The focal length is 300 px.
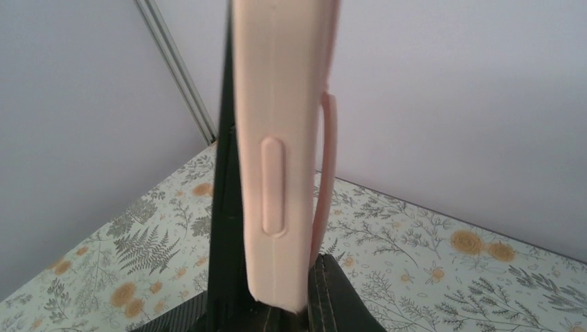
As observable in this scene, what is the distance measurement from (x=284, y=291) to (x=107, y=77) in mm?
686

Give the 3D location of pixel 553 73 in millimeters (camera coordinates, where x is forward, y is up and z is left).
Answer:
(260, 84, -228)

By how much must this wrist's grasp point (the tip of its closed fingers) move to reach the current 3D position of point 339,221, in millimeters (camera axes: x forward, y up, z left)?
(390, -53, -71)

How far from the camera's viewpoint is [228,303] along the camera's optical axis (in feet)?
0.231

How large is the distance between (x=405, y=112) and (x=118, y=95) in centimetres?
57.5

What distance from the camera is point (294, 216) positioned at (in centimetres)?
6.1

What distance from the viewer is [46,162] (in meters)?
0.560

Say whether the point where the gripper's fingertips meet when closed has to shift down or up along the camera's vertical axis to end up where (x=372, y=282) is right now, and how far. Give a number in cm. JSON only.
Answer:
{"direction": "down", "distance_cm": 11.8}

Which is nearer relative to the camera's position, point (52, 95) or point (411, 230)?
point (411, 230)

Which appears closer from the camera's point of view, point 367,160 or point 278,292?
point 278,292

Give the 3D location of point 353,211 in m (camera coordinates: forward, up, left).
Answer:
(0.494, -0.071, -0.097)

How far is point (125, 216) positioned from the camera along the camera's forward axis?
62.3cm

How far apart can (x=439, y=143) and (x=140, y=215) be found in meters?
0.571

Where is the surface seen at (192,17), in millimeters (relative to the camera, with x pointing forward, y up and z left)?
(551, 282, 192)

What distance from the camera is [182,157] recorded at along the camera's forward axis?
77.8cm

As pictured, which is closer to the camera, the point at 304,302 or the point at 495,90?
the point at 304,302

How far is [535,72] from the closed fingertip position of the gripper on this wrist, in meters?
0.302

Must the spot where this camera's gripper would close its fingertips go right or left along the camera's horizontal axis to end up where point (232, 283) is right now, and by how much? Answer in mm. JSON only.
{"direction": "left", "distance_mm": 17}

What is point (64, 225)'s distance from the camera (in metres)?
0.611

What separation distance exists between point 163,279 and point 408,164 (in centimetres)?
42.6

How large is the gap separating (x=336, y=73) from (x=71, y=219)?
0.614 metres

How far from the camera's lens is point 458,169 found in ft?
1.275

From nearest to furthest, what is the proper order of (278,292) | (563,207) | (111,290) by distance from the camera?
(278,292), (563,207), (111,290)

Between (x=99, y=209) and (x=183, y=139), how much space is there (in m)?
0.249

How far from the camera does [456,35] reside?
0.289 meters

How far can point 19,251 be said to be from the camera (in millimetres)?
566

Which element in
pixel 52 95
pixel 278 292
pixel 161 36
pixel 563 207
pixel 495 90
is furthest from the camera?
pixel 161 36
